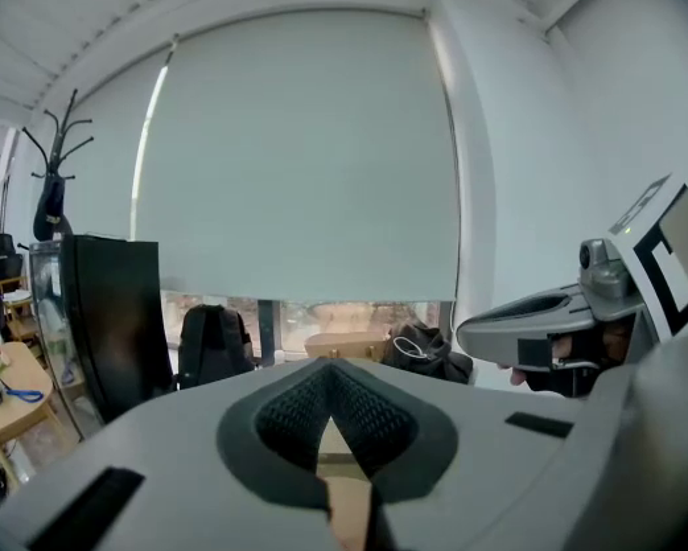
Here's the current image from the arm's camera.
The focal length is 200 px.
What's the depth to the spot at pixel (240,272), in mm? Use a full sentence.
The range from the camera to the spot at pixel (240,272) is 811 millimetres.
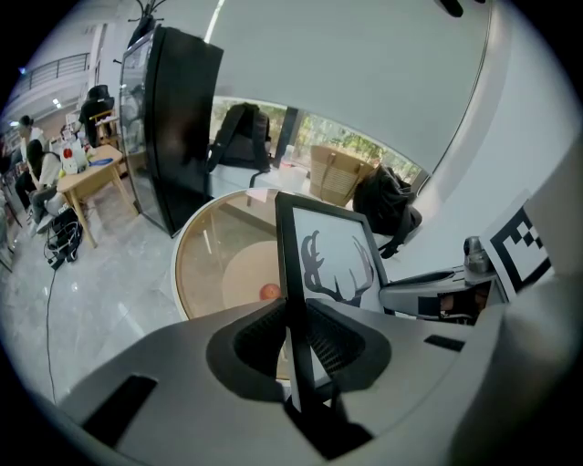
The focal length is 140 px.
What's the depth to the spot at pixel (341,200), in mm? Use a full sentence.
The range from the camera to the spot at pixel (341,200) is 709 millimetres.
